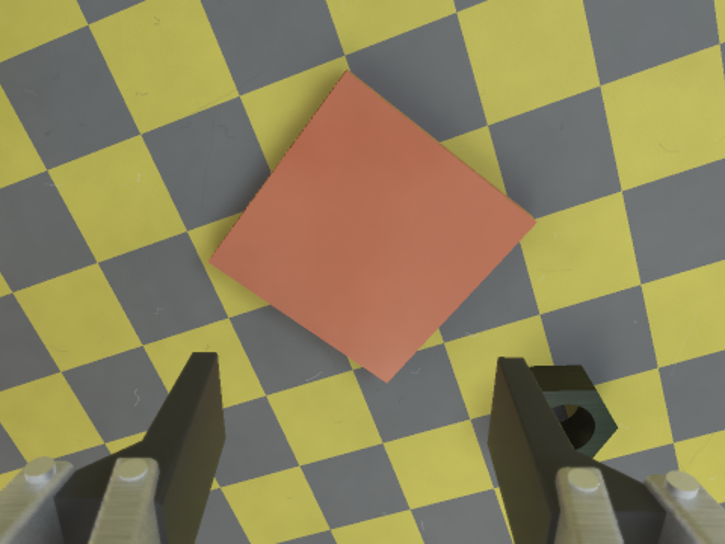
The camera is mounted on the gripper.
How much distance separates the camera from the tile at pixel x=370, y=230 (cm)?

25.2

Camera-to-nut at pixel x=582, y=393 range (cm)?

26.9

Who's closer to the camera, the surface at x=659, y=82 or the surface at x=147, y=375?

surface at x=659, y=82

